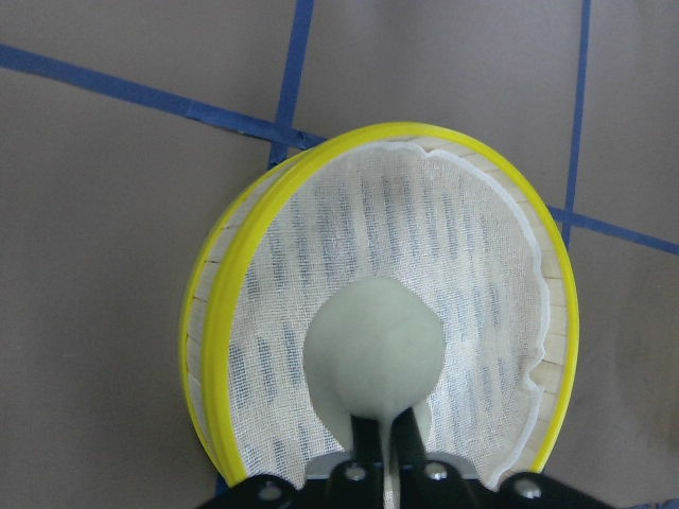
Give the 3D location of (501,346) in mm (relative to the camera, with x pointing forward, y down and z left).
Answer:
(310, 59, -99)

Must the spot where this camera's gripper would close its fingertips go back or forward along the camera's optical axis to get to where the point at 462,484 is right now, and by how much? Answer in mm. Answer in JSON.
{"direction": "back", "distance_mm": 51}

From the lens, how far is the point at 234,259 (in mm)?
195

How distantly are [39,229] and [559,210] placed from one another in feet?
1.127

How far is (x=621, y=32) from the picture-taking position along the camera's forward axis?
418 mm

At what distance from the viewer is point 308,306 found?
0.807 feet

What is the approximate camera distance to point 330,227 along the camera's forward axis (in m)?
0.252

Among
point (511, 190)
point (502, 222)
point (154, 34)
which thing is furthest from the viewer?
point (502, 222)

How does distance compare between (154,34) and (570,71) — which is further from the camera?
(570,71)

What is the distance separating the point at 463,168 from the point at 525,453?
0.169 metres

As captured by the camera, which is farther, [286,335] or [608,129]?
[608,129]

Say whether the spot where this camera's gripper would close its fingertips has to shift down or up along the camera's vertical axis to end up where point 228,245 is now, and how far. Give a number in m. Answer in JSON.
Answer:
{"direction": "up", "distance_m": 0.062}

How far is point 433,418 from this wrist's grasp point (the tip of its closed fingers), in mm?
134

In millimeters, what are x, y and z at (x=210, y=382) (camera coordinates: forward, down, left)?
(190, 50, 52)

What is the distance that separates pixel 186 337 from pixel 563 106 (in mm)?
328

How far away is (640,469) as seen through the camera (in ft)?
1.410

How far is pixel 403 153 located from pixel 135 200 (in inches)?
5.43

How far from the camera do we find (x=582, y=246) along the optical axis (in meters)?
0.393

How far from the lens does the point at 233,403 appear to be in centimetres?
22.3

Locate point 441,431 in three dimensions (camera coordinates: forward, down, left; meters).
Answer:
(0.286, 0.104, -0.057)

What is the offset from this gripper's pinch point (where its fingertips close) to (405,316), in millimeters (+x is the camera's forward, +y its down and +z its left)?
(6, -37, -9)

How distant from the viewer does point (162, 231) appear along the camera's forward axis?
24.0cm

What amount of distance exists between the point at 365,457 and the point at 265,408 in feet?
0.395

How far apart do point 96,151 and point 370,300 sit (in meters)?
0.149

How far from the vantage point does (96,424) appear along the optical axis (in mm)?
225

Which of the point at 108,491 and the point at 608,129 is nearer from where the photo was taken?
the point at 108,491

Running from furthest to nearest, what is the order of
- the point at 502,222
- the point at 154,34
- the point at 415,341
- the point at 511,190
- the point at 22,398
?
the point at 502,222 → the point at 511,190 → the point at 154,34 → the point at 22,398 → the point at 415,341
